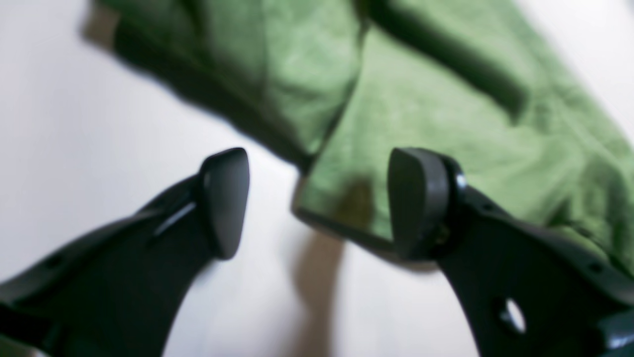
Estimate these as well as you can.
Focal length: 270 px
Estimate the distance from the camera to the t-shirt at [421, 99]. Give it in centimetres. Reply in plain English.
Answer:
About 16 centimetres from the camera.
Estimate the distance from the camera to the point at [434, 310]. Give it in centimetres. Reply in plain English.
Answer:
About 15 centimetres from the camera.
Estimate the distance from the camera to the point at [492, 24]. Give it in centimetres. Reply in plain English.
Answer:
About 18 centimetres from the camera.
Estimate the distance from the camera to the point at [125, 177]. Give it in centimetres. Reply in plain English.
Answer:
About 11 centimetres from the camera.
